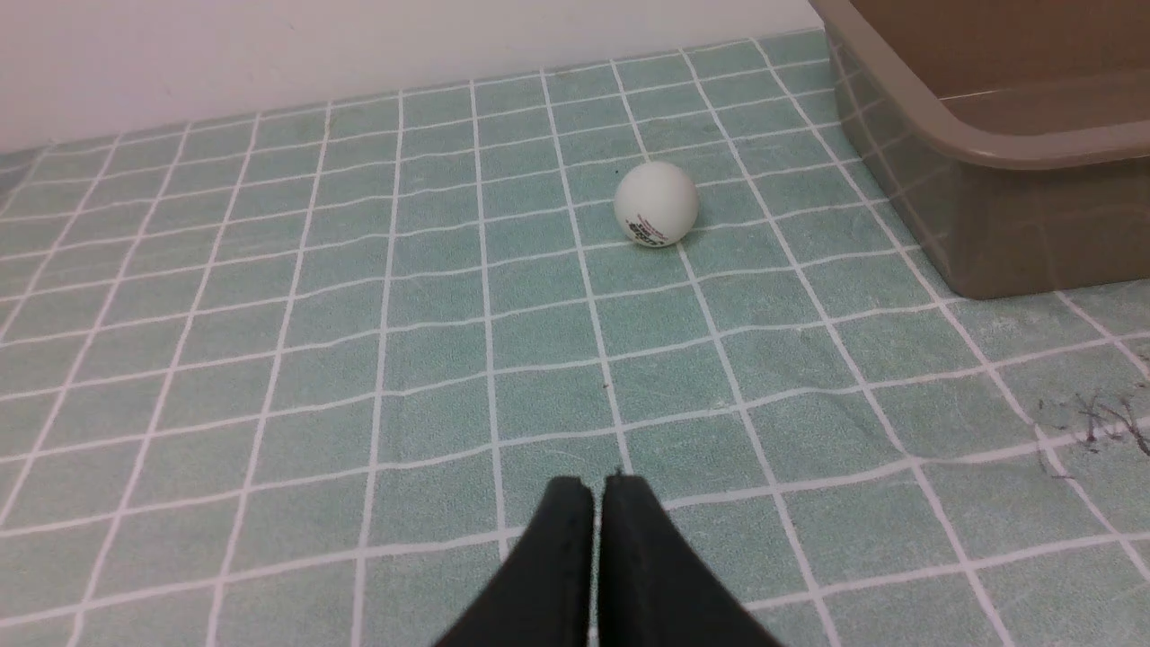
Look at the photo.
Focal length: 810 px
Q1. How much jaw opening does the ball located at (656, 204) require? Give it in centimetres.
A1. 3.7

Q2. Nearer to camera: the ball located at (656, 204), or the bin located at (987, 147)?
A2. bin

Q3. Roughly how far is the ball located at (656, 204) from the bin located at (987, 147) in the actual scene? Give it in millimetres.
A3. 138

